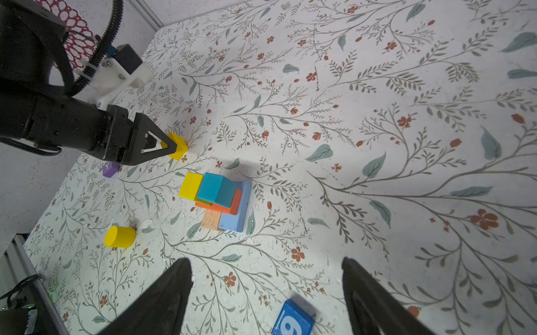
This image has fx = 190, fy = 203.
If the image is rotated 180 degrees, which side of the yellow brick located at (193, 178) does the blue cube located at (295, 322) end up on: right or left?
Left.

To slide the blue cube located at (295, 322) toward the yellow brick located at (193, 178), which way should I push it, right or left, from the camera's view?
Left.

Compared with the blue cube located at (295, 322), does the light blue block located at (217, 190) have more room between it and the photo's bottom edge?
Yes.

